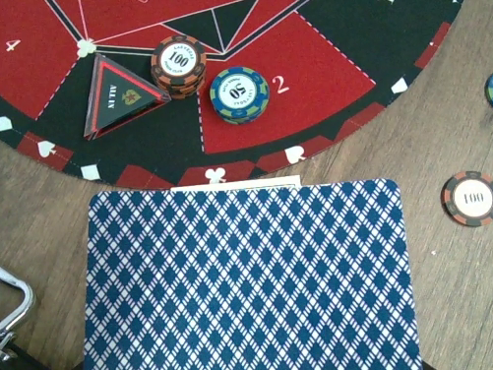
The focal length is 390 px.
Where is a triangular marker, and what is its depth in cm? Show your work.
Pixel: (122, 95)
Edges: (90, 96), (158, 106)
Apparent size = √((158 − 90)² + (106 − 96)²) = 69 px
True size ≈ 5.2 cm
Depth = focal length × true size ÷ apparent size = 390 × 5.2 ÷ 69 = 29.4 cm
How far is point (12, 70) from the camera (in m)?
0.305
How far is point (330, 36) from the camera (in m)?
0.295
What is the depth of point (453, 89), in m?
0.285
